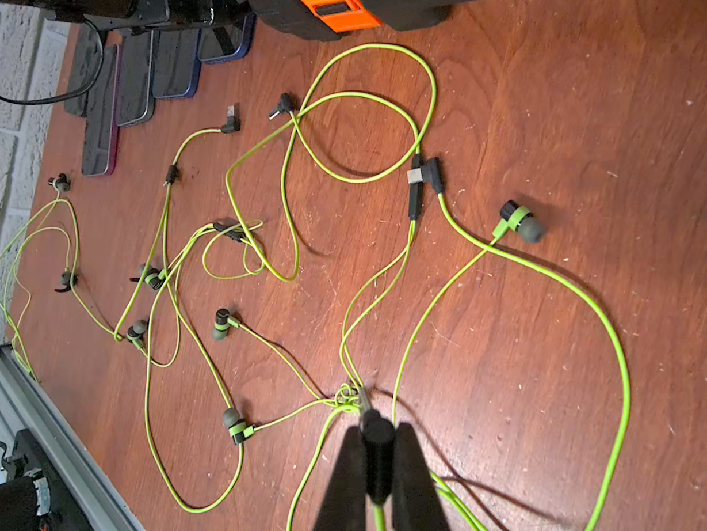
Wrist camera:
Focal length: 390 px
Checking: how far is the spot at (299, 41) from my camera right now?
The camera is 28.7 centimeters from the spot at (299, 41).
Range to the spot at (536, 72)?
Depth: 18.6 centimeters.
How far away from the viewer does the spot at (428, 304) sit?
Somewhere near 22.0 centimeters.
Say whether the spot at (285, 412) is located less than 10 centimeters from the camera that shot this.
no
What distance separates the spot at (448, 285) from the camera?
The depth is 21.2 centimeters.
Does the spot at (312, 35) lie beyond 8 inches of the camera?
yes
